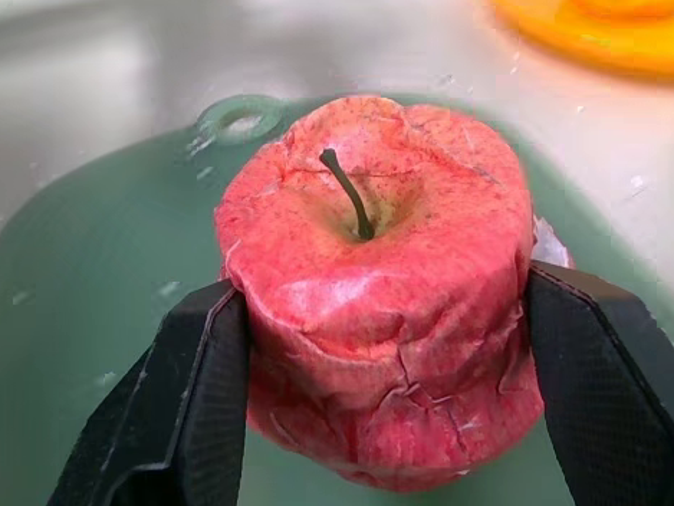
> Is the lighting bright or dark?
Bright
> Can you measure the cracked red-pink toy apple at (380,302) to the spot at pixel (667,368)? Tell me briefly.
~36 mm
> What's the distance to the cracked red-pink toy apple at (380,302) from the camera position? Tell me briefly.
Somewhere near 80 mm.
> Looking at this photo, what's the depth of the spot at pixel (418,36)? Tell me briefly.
294 mm.
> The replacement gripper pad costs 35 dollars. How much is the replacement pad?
35 dollars
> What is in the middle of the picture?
A wrinkled red-pink apple
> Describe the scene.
Two black gripper fingers hold a wrinkled red-pink apple with a thin stem. Below it is a green, board-like object with a ring at one edge, resting on a pale surface. Part of a bright orange-yellow object shows in the top right corner.
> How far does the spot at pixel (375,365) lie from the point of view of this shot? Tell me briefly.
The depth is 82 mm.
